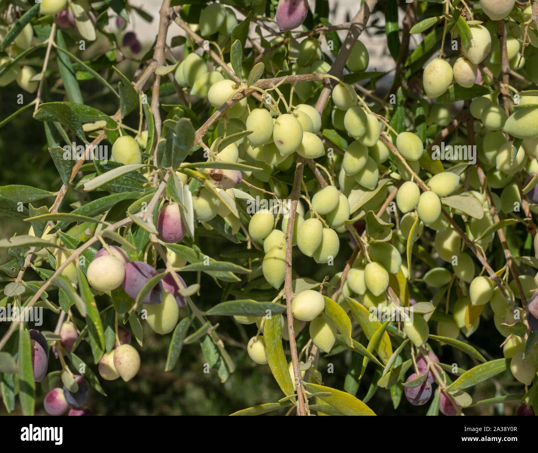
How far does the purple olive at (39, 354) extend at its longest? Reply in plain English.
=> The estimate for the length of the purple olive at (39, 354) is 2.5cm.
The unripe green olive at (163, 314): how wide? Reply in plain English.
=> The real width of the unripe green olive at (163, 314) is roughly 1.7cm.
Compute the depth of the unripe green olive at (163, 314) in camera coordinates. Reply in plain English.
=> The range from the camera to the unripe green olive at (163, 314) is 37.8cm.
